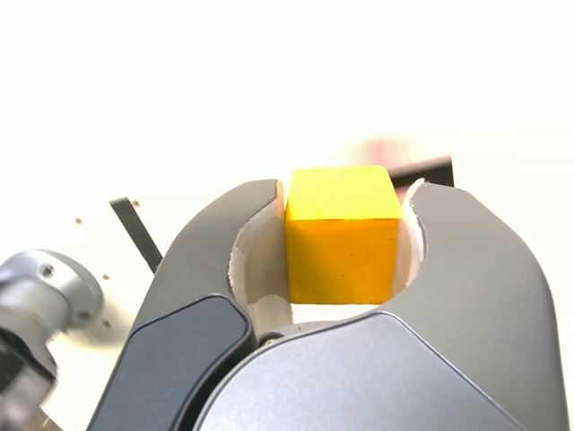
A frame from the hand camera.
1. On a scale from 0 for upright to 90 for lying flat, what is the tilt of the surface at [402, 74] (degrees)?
90 degrees
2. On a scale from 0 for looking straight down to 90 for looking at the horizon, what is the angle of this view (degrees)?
29 degrees
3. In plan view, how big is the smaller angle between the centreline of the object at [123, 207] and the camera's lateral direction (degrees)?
70 degrees
